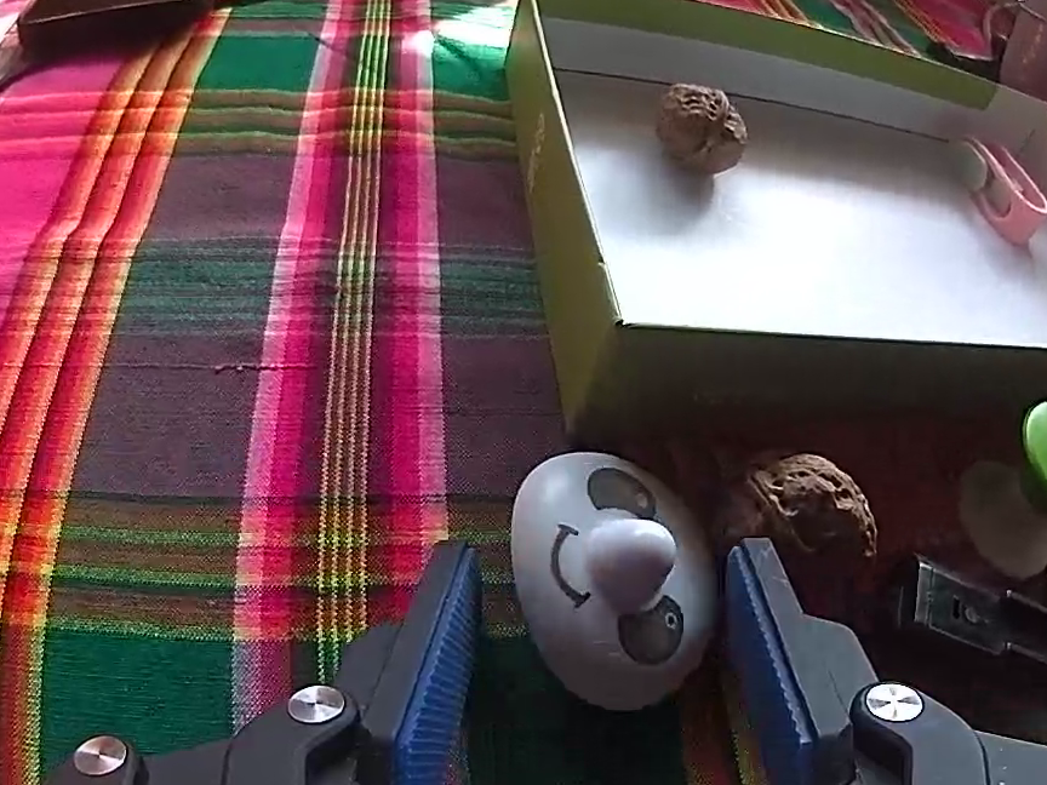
Prompt: Suppose a depth-based mist overlay is applied to the picture. Which of the panda ball near (606, 550) or the walnut near (701, 129) would be hidden less by the mist?
A) the walnut
B) the panda ball
Response: B

Prompt: Viewed upside down, would the walnut near (701, 129) look higher in the photo than the panda ball near (606, 550)?
A) no
B) yes
Response: A

Prompt: If the photo were flipped upside down, which of the walnut near (701, 129) or the panda ball near (606, 550) would end up nearer the top edge?
A) the walnut
B) the panda ball
Response: B

